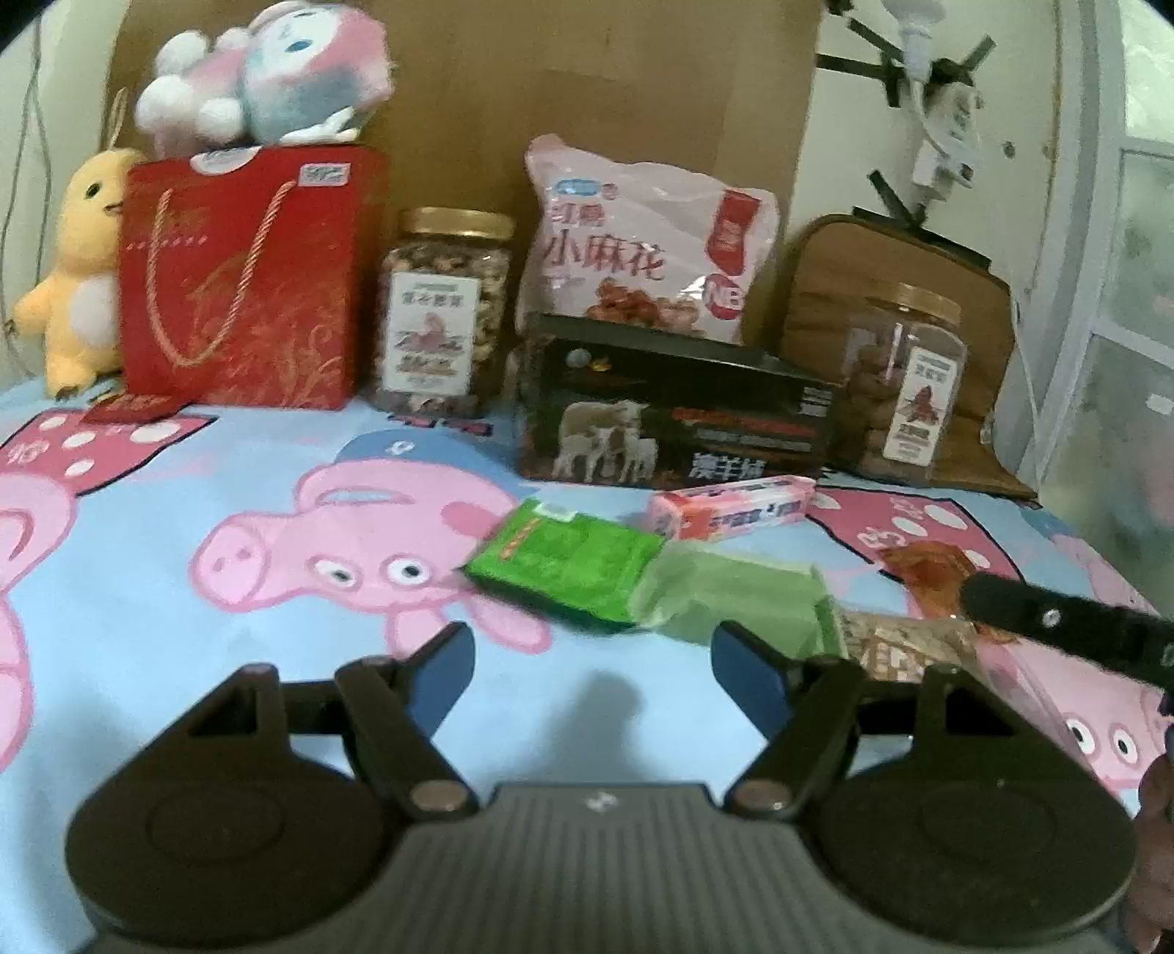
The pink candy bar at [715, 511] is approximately 0.027 m in width.
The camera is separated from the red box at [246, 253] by 0.287 m.
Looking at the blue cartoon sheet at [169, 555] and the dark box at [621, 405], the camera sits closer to the blue cartoon sheet.
